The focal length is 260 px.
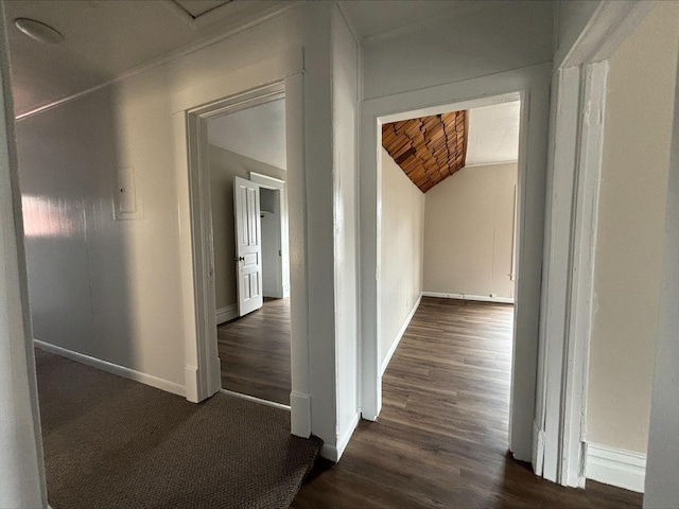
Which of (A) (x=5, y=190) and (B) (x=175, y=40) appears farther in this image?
(B) (x=175, y=40)

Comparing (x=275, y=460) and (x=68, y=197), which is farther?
(x=68, y=197)

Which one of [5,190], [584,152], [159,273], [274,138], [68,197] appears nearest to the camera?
[5,190]

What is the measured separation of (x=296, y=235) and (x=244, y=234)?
111 inches

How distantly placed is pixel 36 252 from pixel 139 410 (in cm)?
207

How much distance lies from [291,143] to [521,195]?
1.26 m

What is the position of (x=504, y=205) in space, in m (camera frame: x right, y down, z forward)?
(3.05, -0.91, 4.85)

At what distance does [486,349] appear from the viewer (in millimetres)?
2900

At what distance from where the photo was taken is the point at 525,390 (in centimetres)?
142

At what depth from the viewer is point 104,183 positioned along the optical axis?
6.78ft

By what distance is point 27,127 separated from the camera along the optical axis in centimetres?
241

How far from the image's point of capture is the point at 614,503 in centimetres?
124

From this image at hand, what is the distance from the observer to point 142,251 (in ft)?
6.51

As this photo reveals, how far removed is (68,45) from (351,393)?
9.09 feet

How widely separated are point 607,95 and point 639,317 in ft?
3.42

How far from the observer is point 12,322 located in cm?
37

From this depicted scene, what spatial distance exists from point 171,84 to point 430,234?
4787 millimetres

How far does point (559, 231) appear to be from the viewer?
4.07 feet

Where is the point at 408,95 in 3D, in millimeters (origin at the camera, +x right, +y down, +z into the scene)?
(411, -938, 1551)

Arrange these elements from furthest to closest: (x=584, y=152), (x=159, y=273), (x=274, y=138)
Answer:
1. (x=274, y=138)
2. (x=159, y=273)
3. (x=584, y=152)

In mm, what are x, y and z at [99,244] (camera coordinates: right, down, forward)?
(-1971, -83, 2150)

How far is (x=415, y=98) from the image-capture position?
5.04 feet
